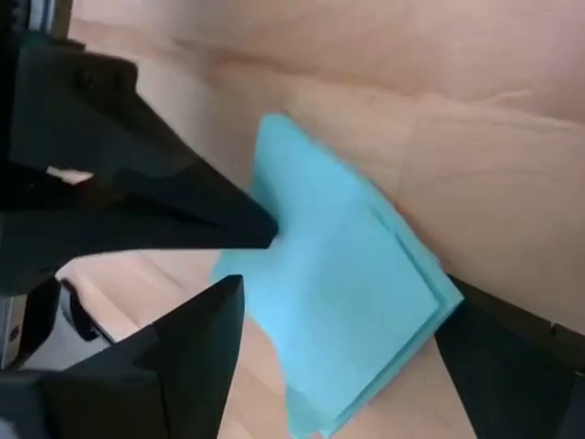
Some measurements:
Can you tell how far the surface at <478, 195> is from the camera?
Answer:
about 88 millimetres
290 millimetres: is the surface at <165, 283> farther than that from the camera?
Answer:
nope
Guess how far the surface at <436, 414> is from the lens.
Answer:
about 116 millimetres
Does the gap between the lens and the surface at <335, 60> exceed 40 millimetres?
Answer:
yep
